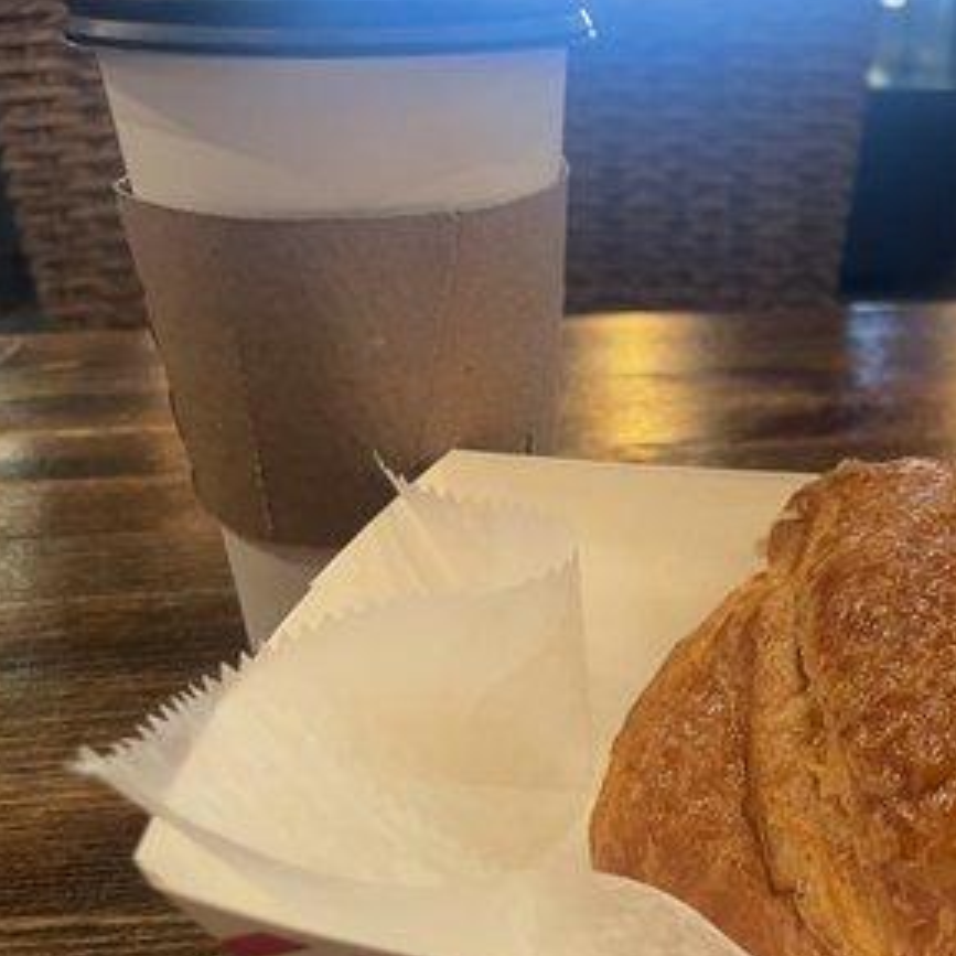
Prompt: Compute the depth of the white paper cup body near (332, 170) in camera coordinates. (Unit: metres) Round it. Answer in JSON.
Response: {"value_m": 0.41}

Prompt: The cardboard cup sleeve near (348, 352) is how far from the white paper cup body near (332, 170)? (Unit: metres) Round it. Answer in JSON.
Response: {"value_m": 0.03}

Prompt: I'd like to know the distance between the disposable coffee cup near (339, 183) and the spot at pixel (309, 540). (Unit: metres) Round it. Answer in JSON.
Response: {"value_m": 0.07}

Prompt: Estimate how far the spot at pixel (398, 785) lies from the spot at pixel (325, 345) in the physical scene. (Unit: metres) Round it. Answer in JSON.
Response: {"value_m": 0.09}

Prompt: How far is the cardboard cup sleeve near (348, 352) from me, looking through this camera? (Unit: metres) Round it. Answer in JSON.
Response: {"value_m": 0.42}

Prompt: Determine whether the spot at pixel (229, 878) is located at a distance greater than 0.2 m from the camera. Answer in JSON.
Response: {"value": true}

